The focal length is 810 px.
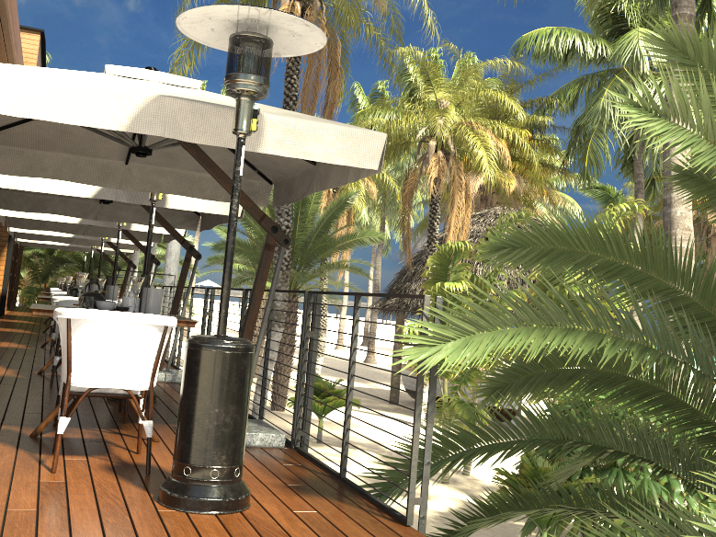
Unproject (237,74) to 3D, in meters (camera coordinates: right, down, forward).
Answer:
(-0.54, -0.87, 3.61)

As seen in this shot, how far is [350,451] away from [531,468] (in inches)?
255

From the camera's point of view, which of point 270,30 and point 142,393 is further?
point 142,393

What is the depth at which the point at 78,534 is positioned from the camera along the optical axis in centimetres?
298

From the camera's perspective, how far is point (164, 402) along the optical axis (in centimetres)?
673

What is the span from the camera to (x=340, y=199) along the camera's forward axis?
19.8 m

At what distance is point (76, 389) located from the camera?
4.43 meters

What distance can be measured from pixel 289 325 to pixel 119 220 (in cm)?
1123

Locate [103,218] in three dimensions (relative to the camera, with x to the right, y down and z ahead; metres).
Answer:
(-2.98, -0.59, 9.42)

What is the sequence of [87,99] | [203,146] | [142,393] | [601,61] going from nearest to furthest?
1. [87,99]
2. [142,393]
3. [203,146]
4. [601,61]

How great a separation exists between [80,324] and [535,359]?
2968mm

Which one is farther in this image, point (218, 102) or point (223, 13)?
point (218, 102)

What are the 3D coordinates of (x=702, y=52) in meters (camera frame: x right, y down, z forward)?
(1.80, -1.13, 4.27)

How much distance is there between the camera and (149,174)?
6315 millimetres

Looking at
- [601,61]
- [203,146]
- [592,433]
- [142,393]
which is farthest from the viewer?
[601,61]

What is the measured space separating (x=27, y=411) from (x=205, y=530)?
116 inches

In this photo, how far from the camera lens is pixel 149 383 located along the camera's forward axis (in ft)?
13.5

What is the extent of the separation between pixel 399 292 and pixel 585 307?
1971 cm

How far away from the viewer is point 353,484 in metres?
4.18

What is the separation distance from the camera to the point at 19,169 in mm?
5976

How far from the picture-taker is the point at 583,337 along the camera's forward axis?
3521 mm

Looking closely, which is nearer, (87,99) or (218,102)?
(87,99)

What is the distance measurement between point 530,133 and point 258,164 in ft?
77.5
